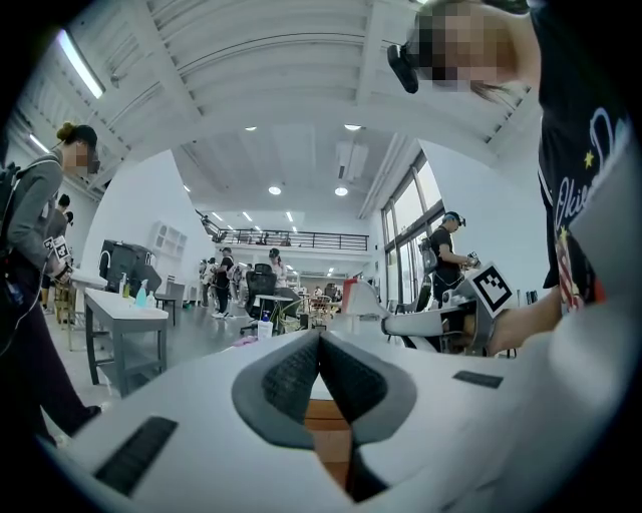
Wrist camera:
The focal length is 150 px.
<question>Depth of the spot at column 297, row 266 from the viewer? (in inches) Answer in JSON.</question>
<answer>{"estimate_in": 288.1}</answer>
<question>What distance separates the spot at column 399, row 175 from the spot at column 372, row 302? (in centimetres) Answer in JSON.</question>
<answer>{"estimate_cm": 522.3}</answer>
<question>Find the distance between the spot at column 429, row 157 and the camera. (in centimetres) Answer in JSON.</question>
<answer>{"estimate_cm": 248.4}</answer>
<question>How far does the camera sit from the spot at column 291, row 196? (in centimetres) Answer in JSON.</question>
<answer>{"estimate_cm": 689.5}</answer>
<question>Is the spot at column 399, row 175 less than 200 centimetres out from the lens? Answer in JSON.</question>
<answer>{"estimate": false}</answer>
